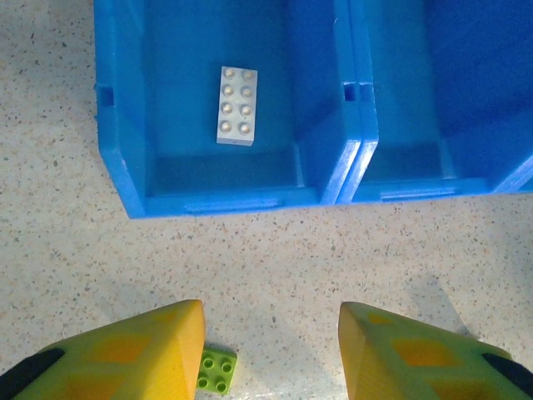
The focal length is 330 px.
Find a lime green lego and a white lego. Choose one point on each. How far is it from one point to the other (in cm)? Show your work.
Lime green lego: pixel (217, 367), depth ≈ 27.1 cm
White lego: pixel (236, 129), depth ≈ 27.7 cm
Offset across the image ≈ 20.1 cm
Depth offset = 27.7 - 27.1 = 0.6 cm
Total distance = sqrt(offset across the image^2 + depth offset^2) = sqrt(20.1^2 + 0.6^2) = 20.1 cm
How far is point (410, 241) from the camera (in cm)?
32.0
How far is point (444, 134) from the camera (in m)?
0.323
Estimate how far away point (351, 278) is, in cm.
30.7
